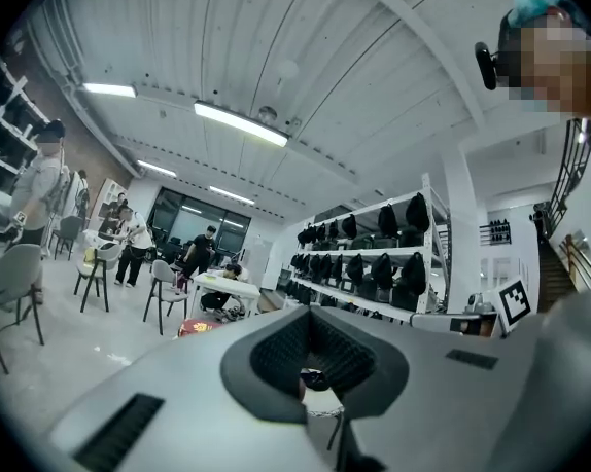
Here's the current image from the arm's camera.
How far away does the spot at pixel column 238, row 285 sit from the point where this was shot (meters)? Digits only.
2.02
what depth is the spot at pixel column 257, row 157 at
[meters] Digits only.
2.68
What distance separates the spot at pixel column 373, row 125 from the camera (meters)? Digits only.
1.47
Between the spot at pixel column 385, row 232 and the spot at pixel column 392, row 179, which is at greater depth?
spot at pixel column 392, row 179
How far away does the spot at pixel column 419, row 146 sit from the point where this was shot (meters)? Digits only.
1.45
